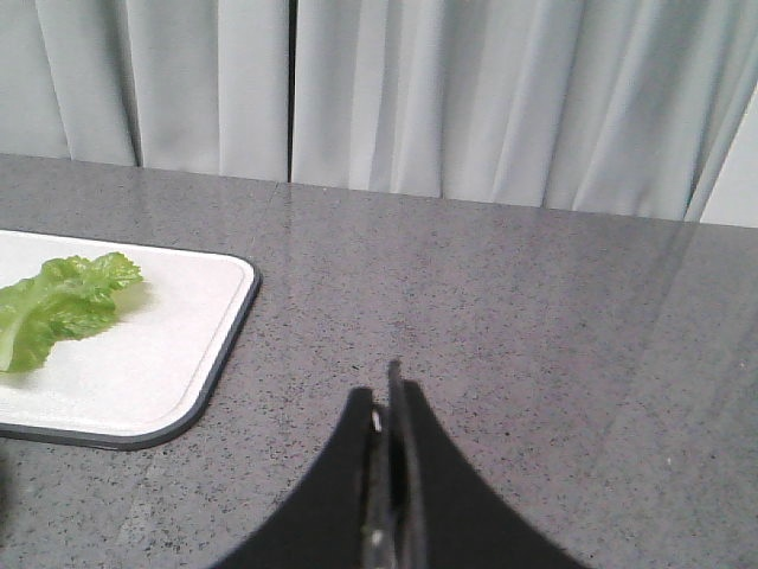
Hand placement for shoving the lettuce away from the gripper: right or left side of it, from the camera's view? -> right
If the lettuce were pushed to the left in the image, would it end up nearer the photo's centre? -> no
